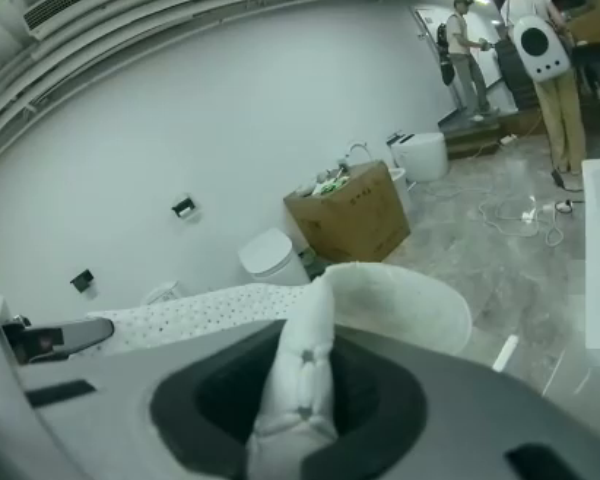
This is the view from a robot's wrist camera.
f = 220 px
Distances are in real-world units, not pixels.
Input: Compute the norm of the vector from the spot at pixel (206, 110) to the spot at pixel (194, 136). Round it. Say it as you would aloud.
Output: Twenty-six centimetres.
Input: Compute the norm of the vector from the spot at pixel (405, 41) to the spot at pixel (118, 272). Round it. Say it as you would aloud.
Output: Four hundred sixty-nine centimetres.
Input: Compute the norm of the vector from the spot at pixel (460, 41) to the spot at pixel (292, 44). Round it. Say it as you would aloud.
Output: Two hundred twenty-two centimetres.
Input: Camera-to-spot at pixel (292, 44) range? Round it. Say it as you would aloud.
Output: One hundred eighty-one centimetres.
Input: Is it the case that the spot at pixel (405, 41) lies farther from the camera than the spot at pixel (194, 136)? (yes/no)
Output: Yes.
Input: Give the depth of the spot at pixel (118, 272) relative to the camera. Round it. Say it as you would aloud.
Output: One hundred fifty-seven centimetres.
